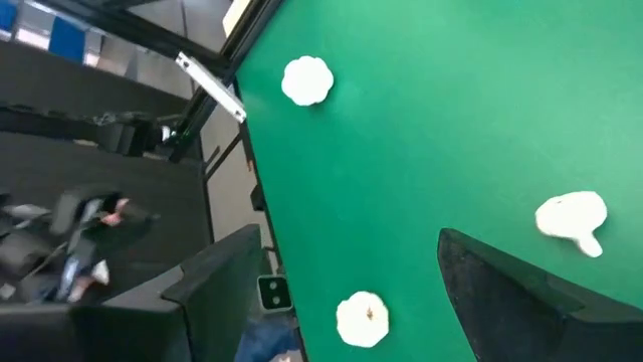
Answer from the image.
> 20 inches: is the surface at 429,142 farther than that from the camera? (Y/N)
N
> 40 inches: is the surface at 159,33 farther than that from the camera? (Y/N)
N
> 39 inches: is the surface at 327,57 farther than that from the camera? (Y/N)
N
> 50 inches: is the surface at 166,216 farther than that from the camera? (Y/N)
Y
